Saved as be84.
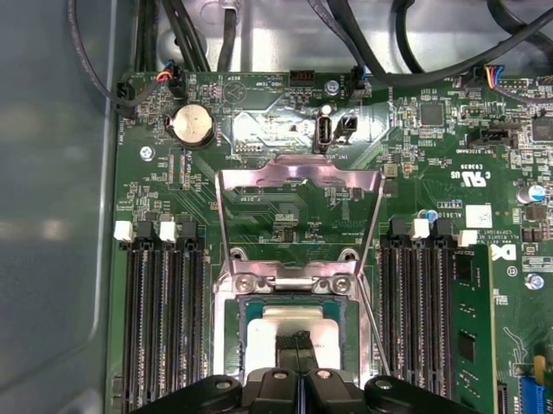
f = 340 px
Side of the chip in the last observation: right.
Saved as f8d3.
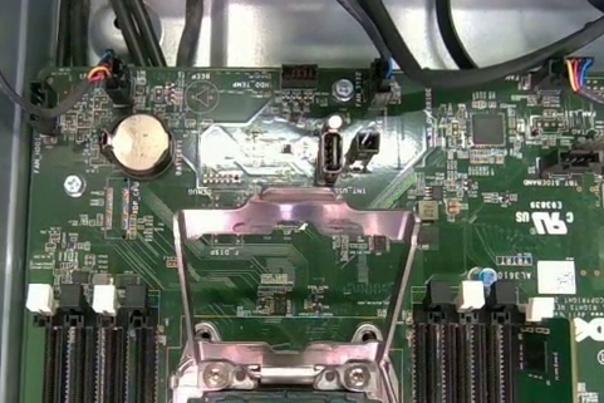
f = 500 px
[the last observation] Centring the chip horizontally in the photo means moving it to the left.
